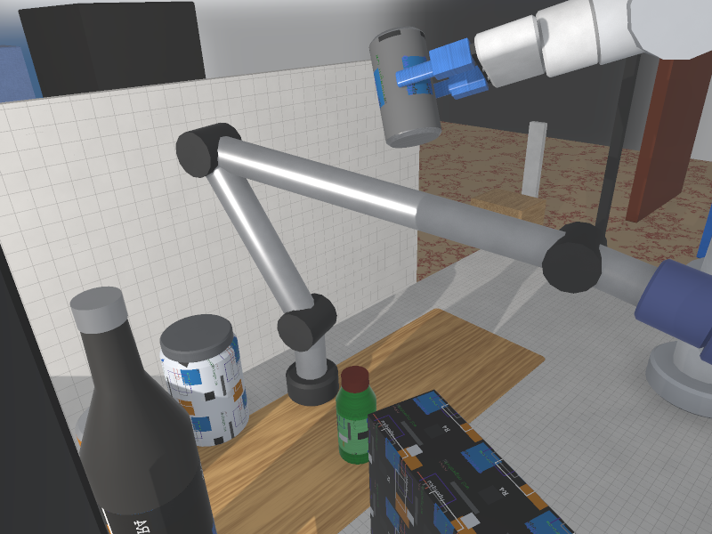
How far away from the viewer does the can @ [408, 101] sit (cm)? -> 57.2 cm
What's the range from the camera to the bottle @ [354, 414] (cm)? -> 54.7 cm
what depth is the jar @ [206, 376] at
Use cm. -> 56.2 cm
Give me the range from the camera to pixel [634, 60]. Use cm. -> 187.1 cm
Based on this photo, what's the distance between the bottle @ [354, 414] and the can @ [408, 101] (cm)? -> 34.6 cm
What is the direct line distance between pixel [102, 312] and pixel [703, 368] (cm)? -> 66.4 cm
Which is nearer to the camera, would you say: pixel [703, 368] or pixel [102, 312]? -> pixel [102, 312]
